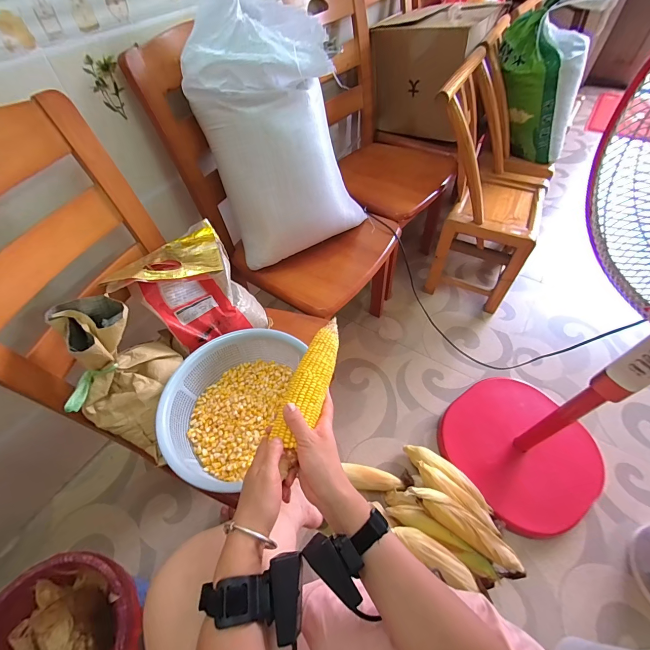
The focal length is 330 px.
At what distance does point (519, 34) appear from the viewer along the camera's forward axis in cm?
102.1

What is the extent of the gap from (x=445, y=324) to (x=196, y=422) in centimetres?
95.5

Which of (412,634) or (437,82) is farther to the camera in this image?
(437,82)

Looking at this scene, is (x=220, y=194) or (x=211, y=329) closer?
(x=211, y=329)

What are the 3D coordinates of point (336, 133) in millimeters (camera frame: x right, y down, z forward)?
(80, -1292, 2224)

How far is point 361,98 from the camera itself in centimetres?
116.1

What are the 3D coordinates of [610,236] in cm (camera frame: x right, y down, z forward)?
(32.8, -10.1, 37.8)

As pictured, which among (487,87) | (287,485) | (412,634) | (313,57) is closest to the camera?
(412,634)

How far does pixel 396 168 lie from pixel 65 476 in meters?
1.437

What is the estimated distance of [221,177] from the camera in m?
0.802

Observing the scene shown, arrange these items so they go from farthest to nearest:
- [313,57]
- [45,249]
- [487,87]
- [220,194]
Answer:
[487,87] → [220,194] → [313,57] → [45,249]

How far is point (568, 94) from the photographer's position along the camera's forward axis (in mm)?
1065

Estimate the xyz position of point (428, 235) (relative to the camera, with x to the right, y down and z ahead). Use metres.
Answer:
(0.425, -0.369, 1.358)

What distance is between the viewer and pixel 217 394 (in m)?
0.649

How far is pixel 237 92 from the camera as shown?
2.158 feet

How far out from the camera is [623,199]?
33.3 cm

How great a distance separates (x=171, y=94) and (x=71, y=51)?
0.555 feet

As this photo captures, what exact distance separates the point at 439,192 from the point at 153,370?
0.985m

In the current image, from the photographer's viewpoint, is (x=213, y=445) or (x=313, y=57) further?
(x=313, y=57)

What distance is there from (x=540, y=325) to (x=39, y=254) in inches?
57.59

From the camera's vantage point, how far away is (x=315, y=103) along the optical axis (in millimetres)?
729

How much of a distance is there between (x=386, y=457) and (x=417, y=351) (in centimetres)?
40.0

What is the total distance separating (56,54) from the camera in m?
0.568
